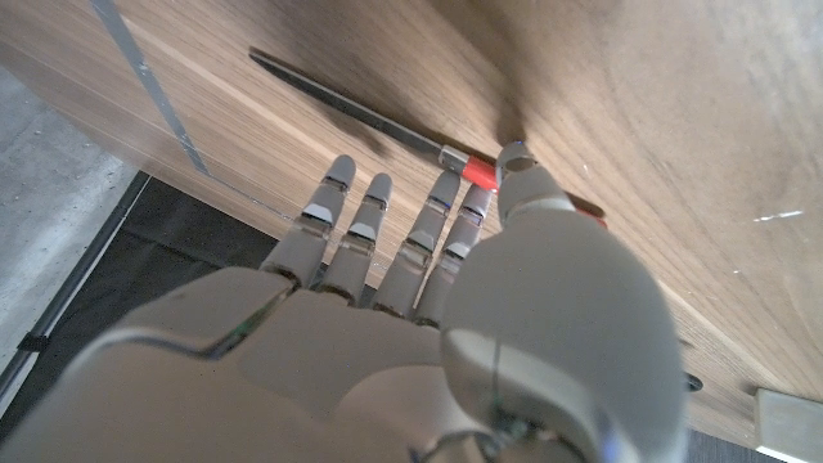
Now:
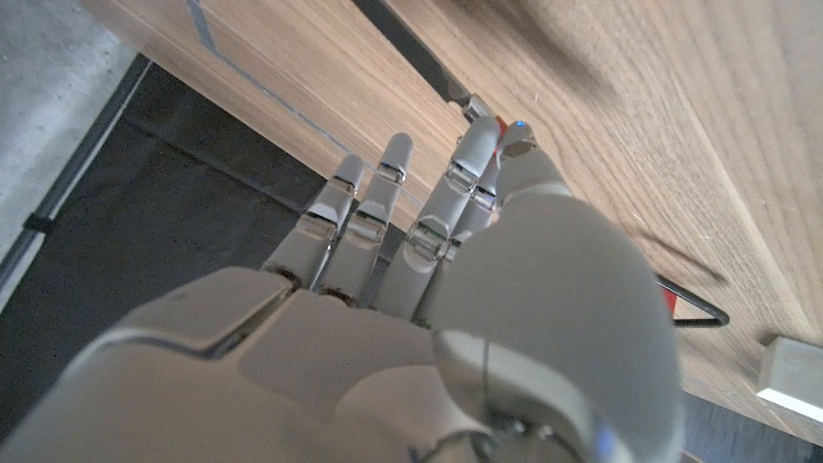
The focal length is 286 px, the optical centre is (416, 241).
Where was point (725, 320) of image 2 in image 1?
[698, 384]
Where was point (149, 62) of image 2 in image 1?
[149, 177]
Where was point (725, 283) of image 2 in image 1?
[692, 346]
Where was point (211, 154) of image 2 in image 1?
[206, 251]
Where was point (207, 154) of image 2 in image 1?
[202, 251]
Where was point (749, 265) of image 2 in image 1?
[703, 334]
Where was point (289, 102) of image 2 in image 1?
[277, 208]
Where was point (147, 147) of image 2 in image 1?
[144, 252]
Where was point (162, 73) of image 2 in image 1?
[161, 185]
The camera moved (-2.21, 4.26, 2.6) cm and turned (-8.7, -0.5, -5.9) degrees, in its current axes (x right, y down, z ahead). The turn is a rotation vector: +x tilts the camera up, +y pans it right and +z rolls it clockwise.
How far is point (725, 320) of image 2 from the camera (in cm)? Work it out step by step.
Same point in image 1: (698, 384)
Lens distortion: small, but non-square pixels can throw off triangulation
Estimated depth ≈ 25.0 cm
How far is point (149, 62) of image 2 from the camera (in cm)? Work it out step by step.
Same point in image 1: (149, 177)
Lens distortion: small, but non-square pixels can throw off triangulation
Estimated depth ≈ 53.1 cm
